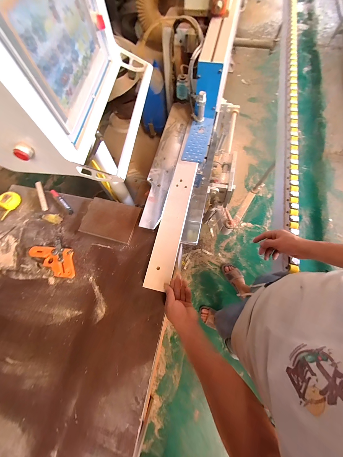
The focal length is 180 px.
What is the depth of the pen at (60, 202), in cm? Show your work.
Edge pixels: (50, 189), (72, 213)
Actual size parallel to the image plane ≈ 12.4 cm
Size in pixels = √((72 − 50)² + (213 − 189)²) = 33 px
Depth = focal length × actual size ÷ size in pixels = 180 × 12.4 ÷ 33 = 67.6 cm
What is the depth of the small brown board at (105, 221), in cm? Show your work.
Edge pixels: (85, 213), (134, 227)
Actual size parallel to the image plane ≈ 18.8 cm
Size in pixels = √((134 − 85)² + (227 − 213)²) = 51 px
Depth = focal length × actual size ÷ size in pixels = 180 × 18.8 ÷ 51 = 66.4 cm
